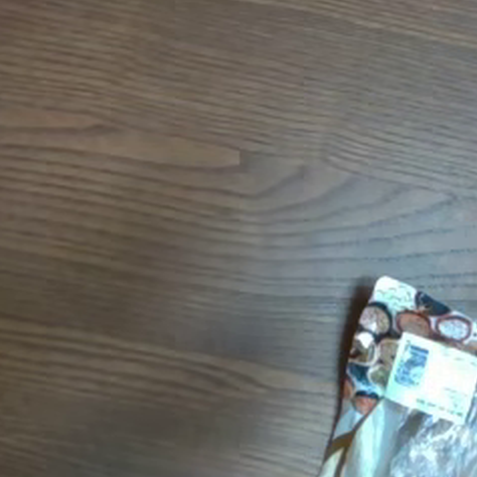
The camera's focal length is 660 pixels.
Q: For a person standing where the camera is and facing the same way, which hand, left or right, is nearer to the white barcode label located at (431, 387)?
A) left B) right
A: B
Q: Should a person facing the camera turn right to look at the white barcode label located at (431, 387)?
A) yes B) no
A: B
